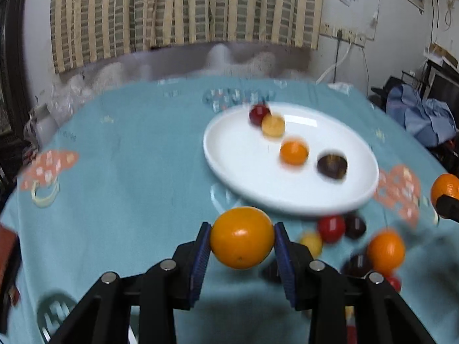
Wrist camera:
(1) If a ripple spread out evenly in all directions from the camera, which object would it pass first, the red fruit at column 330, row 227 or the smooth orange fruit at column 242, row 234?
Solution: the smooth orange fruit
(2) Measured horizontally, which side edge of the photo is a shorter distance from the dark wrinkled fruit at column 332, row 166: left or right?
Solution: right
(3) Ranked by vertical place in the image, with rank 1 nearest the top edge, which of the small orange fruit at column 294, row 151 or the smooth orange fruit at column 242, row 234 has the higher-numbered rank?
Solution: the smooth orange fruit
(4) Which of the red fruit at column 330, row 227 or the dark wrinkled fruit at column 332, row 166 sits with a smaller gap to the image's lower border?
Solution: the red fruit
